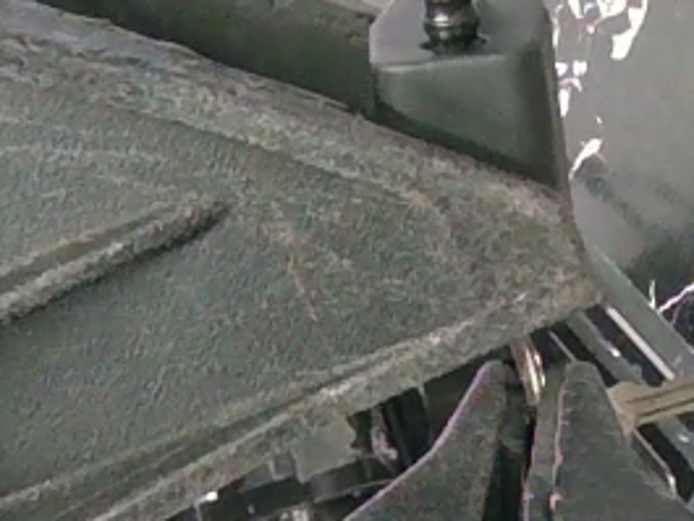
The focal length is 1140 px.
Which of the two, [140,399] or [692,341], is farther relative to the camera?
[692,341]

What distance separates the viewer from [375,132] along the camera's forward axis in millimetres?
106

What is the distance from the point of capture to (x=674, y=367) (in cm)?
38.1

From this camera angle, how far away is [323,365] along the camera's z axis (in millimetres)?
113

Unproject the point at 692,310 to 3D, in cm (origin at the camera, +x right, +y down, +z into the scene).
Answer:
(11.5, 1.7, 36.7)

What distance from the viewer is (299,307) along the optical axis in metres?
0.111

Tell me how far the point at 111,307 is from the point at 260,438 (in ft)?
0.060

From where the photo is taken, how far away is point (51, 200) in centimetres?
10.6

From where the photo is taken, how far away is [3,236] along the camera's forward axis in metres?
0.108

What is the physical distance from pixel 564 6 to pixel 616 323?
0.386ft

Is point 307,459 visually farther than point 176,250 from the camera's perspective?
Yes

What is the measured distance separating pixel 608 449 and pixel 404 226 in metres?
0.028

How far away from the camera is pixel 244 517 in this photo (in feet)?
1.278

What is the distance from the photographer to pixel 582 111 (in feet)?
1.345

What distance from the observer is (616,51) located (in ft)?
1.261

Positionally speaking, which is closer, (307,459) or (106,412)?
(106,412)

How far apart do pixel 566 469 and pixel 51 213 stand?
50mm

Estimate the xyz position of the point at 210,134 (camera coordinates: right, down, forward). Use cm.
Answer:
(-1.1, -1.1, 10.4)

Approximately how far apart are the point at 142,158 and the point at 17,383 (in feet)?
0.083

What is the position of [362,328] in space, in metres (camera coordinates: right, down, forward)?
(0.002, 0.007, 0.111)

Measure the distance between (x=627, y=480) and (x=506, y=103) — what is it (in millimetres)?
37
